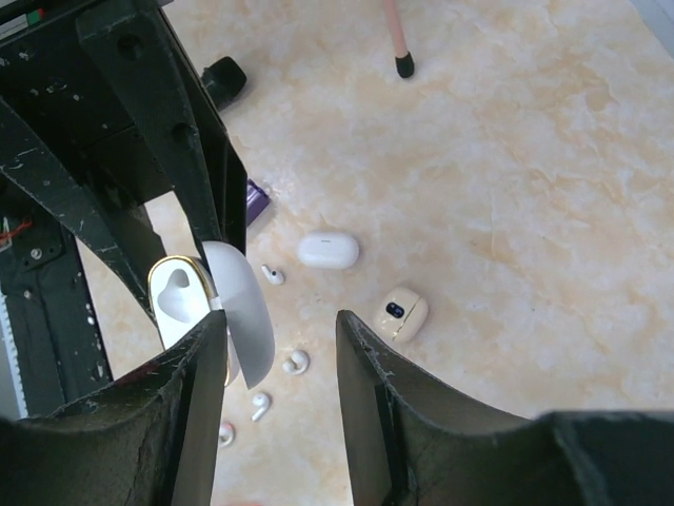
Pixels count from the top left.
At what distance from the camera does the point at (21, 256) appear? That's 562 millimeters.
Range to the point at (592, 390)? 448 millimeters, roughly.
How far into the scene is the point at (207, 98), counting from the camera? I'd say 183 millimeters.
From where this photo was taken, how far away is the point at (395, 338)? Maybe 463 millimeters.
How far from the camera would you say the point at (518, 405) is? Estimated at 454 millimeters.
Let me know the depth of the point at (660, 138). The depth is 486 millimeters.
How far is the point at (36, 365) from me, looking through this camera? Roughly 530 millimeters from the viewpoint.
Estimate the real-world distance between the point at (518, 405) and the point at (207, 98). The distance is about 411 millimeters.
